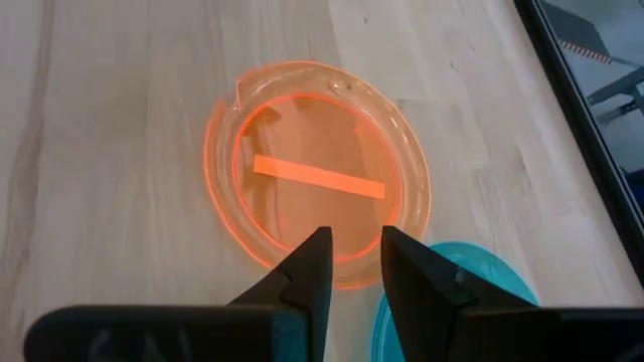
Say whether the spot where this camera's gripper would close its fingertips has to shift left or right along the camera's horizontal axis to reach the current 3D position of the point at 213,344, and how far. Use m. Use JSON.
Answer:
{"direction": "left", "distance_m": 0.023}

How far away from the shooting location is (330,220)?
0.703 feet

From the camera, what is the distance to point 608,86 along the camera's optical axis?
252.2 cm

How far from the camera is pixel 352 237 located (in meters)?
0.216

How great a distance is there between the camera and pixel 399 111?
278 mm

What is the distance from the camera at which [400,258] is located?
0.084m

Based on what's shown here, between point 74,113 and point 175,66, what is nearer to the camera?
point 74,113

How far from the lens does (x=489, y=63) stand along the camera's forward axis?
36.2 centimetres

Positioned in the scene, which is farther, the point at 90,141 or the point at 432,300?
the point at 90,141

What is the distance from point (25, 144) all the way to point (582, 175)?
1.564 feet

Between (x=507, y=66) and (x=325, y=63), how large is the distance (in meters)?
0.244

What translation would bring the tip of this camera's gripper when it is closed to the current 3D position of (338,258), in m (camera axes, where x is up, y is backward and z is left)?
(-0.031, -0.098, 0.001)

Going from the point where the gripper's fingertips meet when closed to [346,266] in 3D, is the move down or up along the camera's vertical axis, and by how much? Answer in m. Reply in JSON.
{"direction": "down", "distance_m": 0.036}

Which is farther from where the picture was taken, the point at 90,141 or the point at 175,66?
the point at 175,66

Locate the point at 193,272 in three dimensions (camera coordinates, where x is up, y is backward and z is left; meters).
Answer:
(-0.048, -0.172, 0.069)

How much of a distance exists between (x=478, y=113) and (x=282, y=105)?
0.204 meters

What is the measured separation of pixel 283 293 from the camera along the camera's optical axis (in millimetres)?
62

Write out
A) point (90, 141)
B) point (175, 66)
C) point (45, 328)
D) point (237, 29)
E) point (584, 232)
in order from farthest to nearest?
point (584, 232), point (237, 29), point (175, 66), point (90, 141), point (45, 328)

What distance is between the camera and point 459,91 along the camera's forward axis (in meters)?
0.322

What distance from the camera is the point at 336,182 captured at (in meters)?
0.226

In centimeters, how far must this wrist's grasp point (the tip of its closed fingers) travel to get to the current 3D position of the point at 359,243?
11.1

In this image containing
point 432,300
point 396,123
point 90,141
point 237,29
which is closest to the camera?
point 432,300

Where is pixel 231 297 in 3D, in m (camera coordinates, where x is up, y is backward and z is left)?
(-0.062, -0.175, 0.050)

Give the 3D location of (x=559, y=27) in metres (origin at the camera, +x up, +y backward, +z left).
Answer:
(1.332, -2.767, -2.034)

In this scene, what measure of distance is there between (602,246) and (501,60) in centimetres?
22.5

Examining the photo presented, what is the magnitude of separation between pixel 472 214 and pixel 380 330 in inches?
5.04

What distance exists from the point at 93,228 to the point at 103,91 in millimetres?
82
